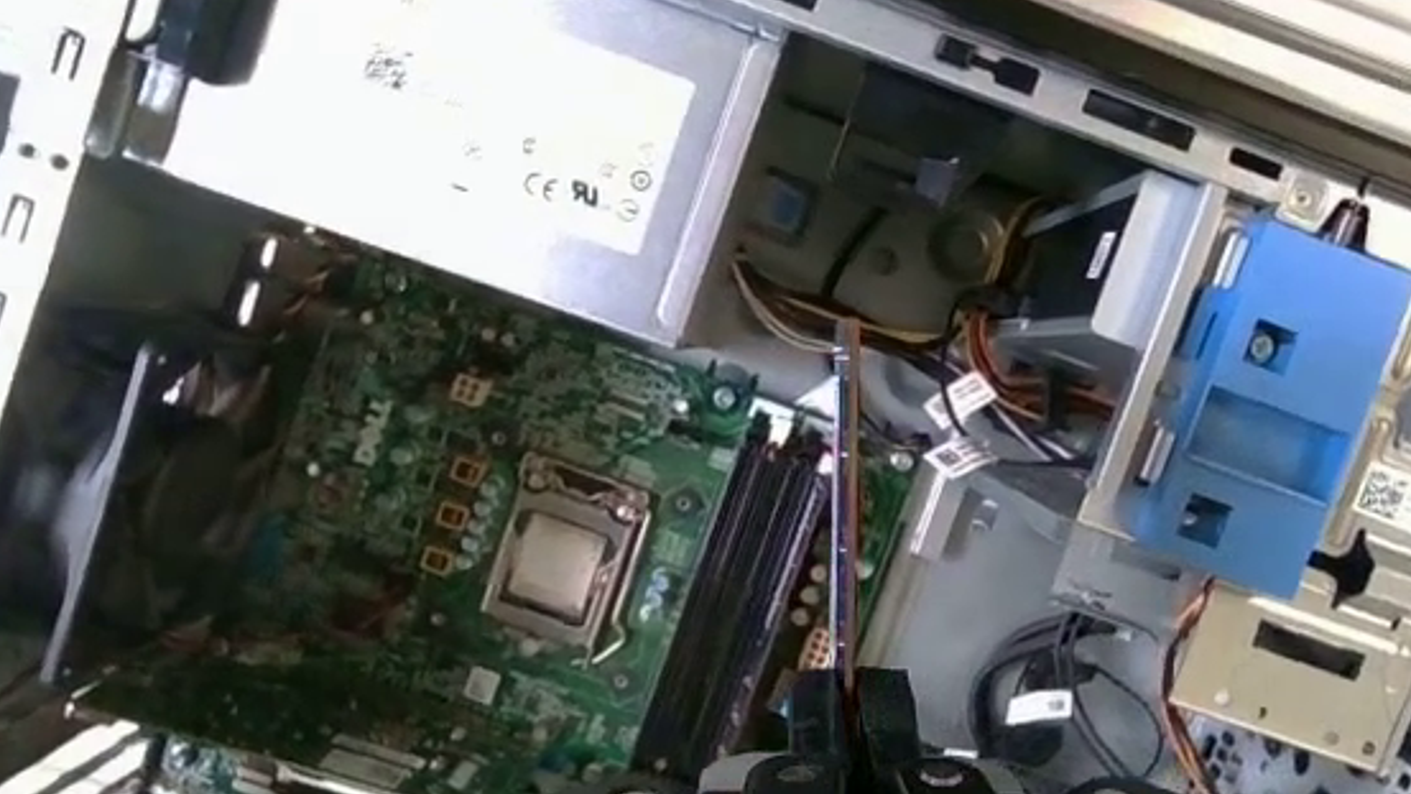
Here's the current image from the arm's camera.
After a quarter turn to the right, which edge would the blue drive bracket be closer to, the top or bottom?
bottom

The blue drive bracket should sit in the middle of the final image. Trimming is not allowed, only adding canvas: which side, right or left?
right

